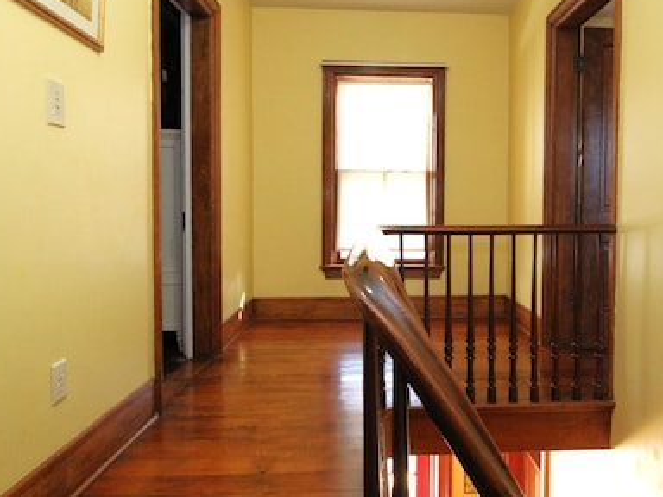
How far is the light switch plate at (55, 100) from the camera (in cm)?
157.3
